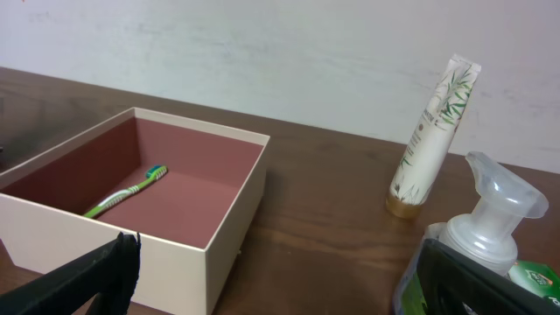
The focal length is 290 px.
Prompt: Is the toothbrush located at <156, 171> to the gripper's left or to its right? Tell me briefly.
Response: Compared with the jaws, the toothbrush located at <156, 171> is off to the left.

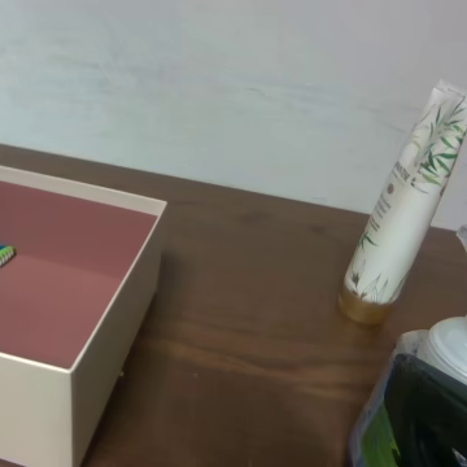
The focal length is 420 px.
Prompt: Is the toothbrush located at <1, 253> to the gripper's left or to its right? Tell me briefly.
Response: Compared with the jaws, the toothbrush located at <1, 253> is off to the left.

